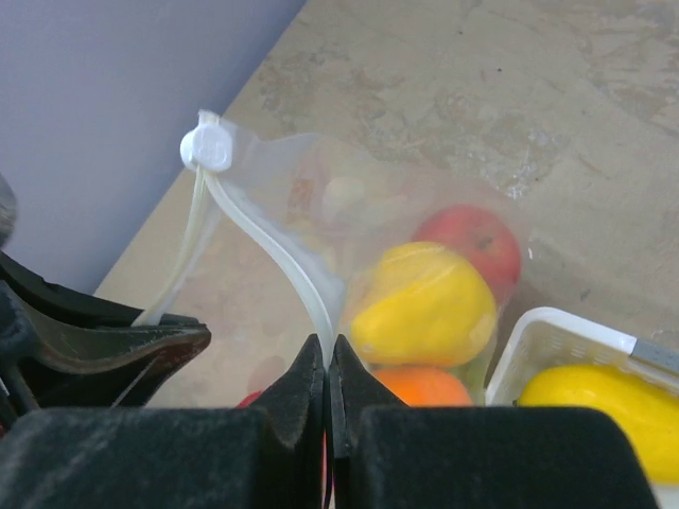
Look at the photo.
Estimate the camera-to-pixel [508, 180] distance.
421 mm
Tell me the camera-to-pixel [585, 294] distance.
366 mm
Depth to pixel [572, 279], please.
373 mm
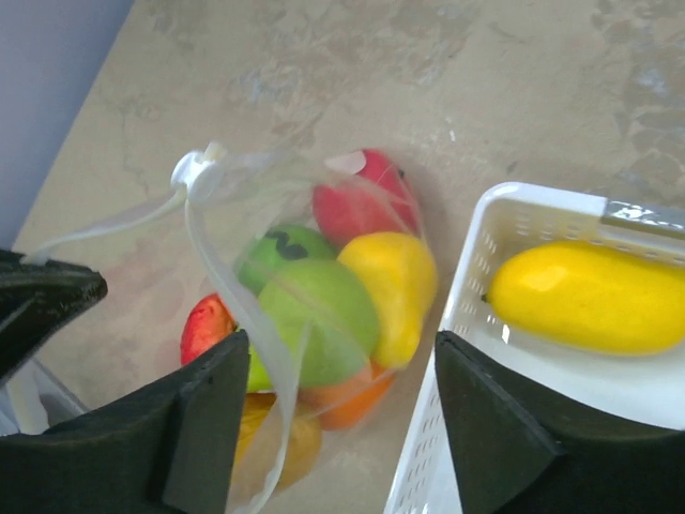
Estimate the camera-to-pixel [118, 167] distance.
505 mm
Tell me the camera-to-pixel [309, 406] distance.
265 mm
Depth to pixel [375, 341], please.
269 mm
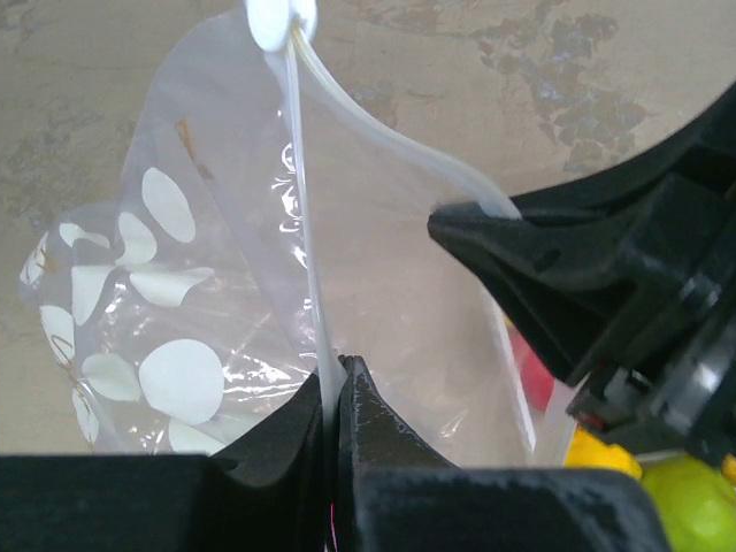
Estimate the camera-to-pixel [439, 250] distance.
445 mm
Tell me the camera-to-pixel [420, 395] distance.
442 mm
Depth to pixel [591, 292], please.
118 mm
